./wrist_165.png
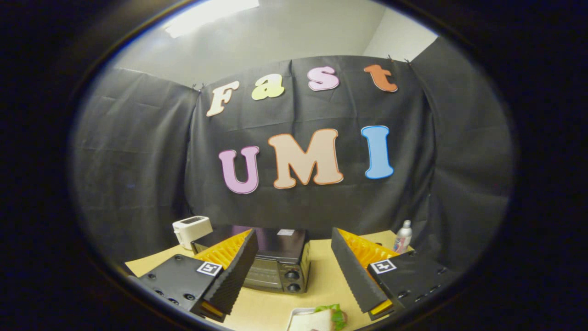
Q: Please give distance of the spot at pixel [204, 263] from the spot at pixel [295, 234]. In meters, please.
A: 0.409 meters.
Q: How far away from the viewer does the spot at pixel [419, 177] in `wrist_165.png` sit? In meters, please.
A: 0.626 meters.
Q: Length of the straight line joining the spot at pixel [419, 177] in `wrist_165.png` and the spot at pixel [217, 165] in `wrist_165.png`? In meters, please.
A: 1.219 meters.
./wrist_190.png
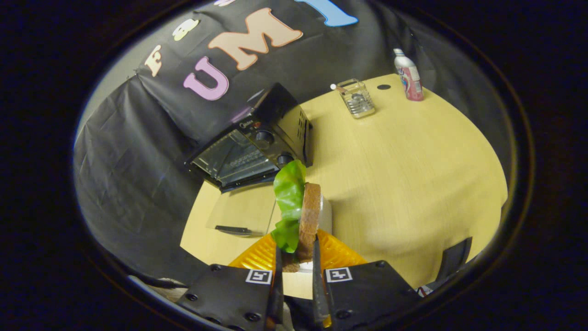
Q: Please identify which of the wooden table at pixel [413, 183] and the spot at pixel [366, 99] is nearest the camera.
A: The wooden table at pixel [413, 183].
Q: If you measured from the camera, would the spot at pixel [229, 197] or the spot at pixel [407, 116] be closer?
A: The spot at pixel [407, 116].
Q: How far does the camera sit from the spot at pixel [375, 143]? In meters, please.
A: 0.297 meters.
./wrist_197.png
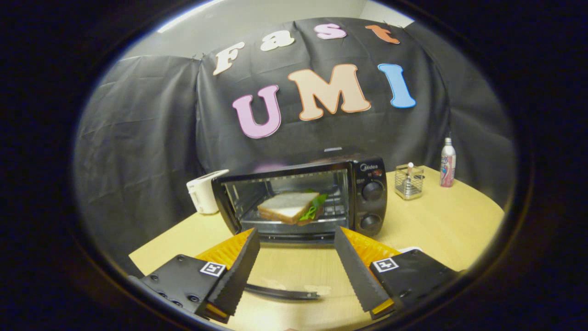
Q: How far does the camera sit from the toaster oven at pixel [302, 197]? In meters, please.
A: 0.319 meters.
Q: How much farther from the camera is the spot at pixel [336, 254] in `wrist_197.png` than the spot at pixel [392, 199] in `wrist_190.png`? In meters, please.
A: 0.045 meters.
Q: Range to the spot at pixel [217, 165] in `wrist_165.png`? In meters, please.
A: 0.881 meters.
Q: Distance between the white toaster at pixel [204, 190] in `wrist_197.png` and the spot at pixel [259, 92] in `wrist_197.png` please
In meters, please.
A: 0.627 meters.
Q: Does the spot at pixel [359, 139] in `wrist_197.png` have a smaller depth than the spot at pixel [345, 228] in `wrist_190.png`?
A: Nope.
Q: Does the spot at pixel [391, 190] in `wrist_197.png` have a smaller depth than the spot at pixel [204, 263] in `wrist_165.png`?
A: Nope.
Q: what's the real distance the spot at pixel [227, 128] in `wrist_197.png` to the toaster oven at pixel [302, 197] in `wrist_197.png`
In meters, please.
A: 0.748 meters.
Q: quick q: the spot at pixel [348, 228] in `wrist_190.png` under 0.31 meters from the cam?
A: Yep.
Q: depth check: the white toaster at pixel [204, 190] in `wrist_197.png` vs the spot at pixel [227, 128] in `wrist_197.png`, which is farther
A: The spot at pixel [227, 128] in `wrist_197.png`.
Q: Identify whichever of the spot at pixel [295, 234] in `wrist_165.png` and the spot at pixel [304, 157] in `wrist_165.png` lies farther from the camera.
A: The spot at pixel [304, 157] in `wrist_165.png`.
